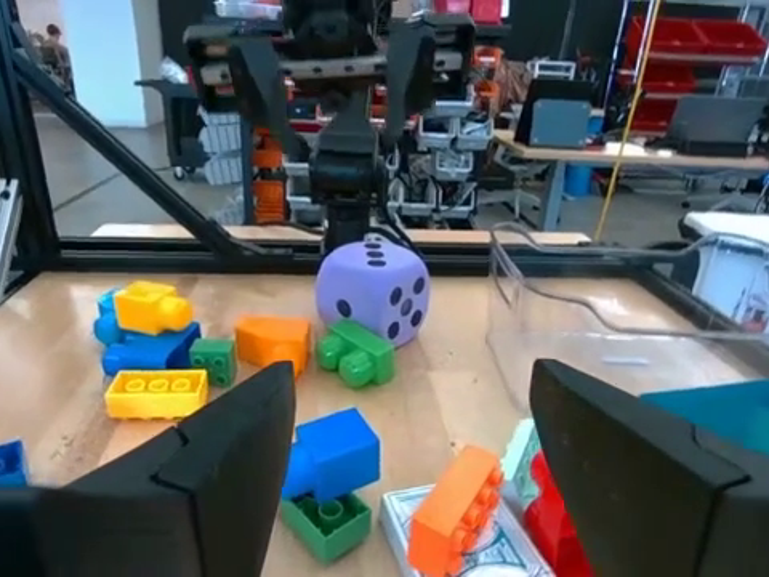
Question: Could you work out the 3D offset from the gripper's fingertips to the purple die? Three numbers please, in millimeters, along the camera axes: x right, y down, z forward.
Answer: (1, -30, 330)

